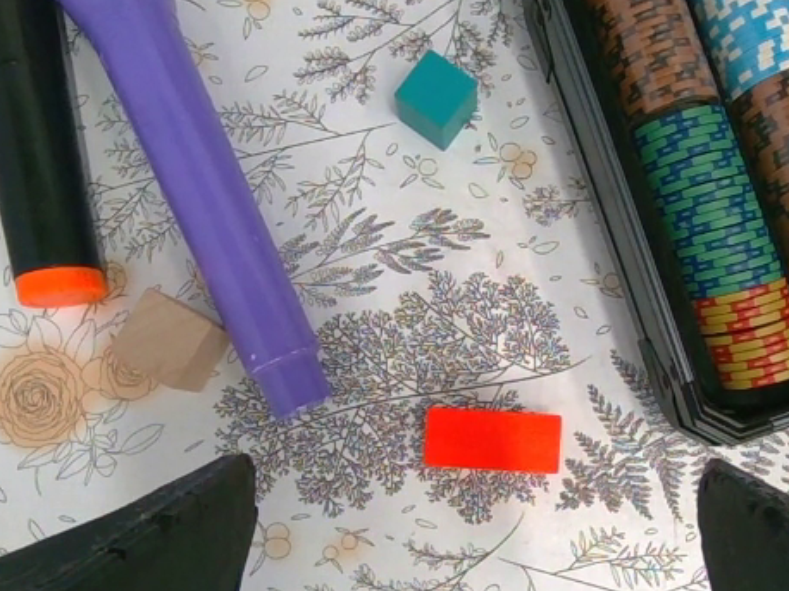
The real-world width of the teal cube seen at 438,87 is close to 31 millimeters.
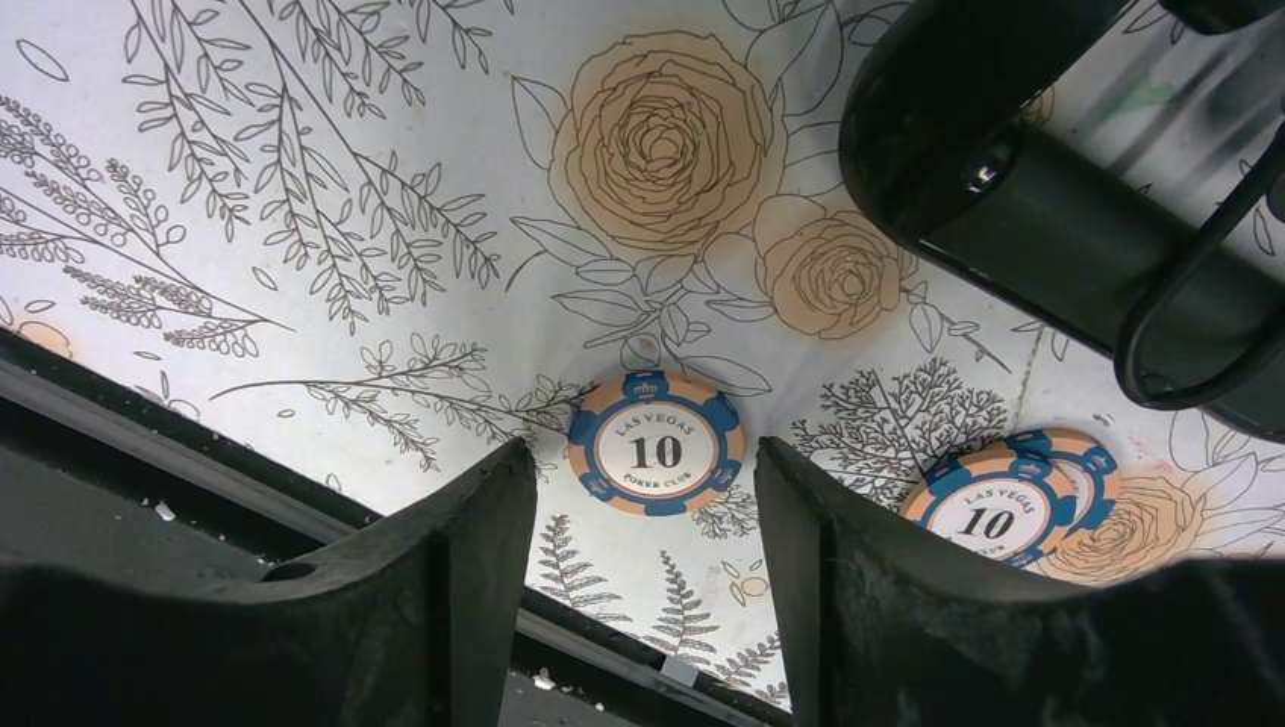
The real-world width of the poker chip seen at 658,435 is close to 39 millimeters.
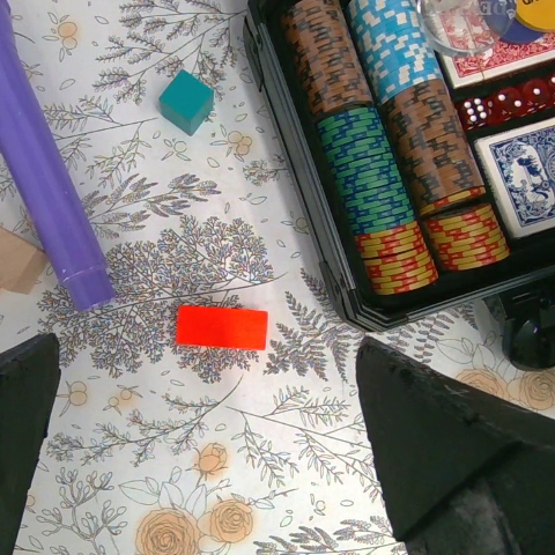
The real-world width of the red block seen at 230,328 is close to 23 millimeters.
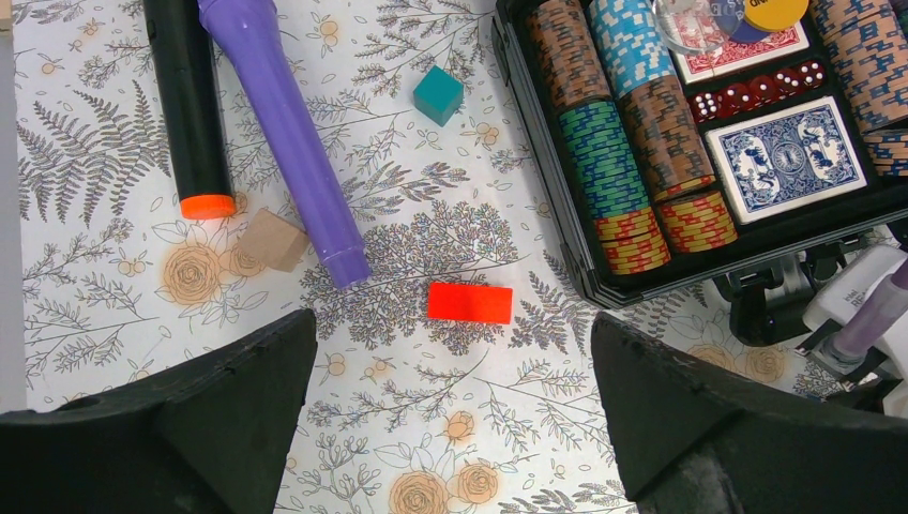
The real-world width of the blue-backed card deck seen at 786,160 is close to 64 millimeters.
